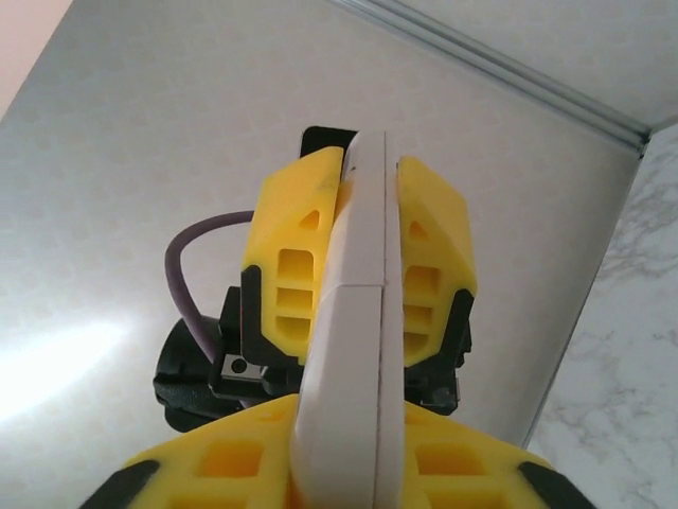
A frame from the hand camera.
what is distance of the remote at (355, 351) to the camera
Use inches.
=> Looks like 2.6 in.
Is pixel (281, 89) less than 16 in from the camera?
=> No.
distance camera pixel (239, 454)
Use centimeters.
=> It's about 6.9 cm away.
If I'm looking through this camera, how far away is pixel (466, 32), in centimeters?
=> Its depth is about 67.7 cm.
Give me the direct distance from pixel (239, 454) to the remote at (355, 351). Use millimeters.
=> 27 mm or so.
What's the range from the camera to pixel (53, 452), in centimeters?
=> The depth is 64.1 cm.
